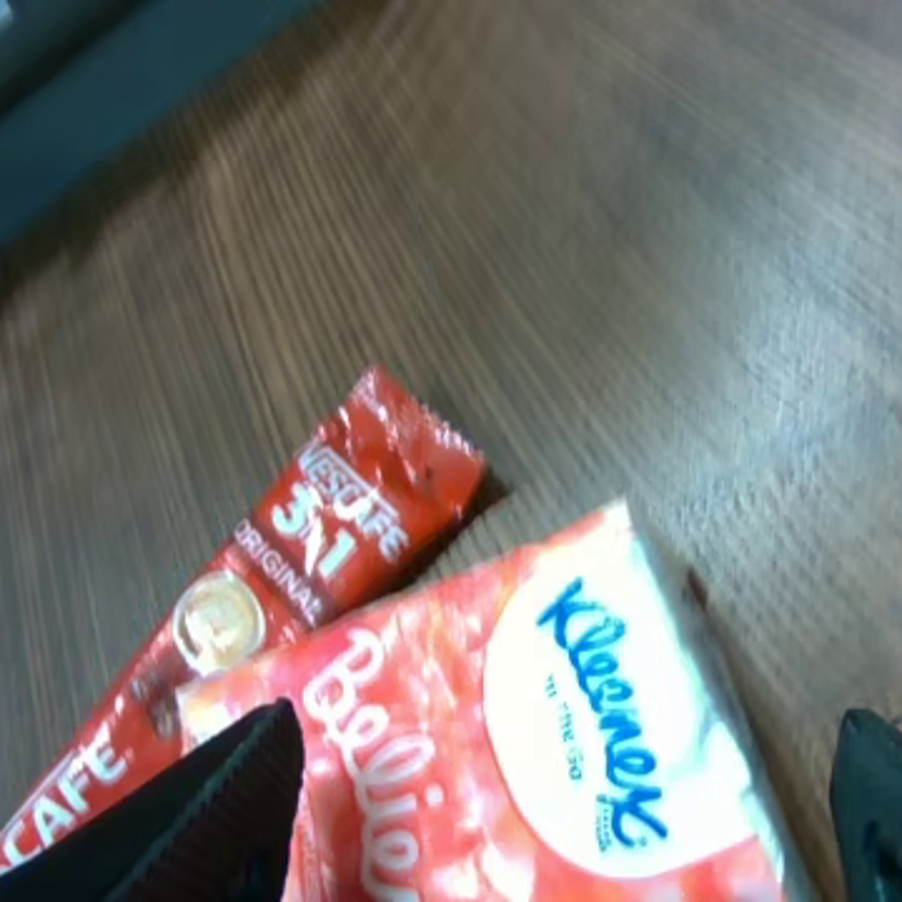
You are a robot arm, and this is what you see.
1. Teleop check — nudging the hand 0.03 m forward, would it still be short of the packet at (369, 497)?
Yep
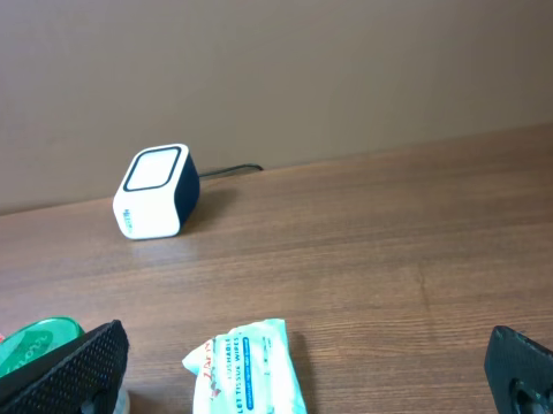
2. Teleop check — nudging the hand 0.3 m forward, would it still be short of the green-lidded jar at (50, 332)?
Nope
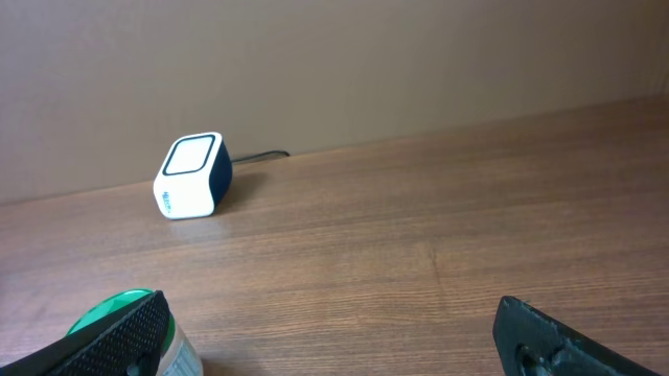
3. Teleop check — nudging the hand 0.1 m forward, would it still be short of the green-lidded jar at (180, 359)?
Nope
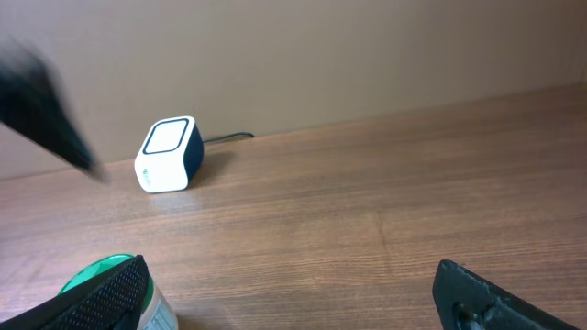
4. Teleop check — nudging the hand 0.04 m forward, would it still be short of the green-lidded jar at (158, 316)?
Yep
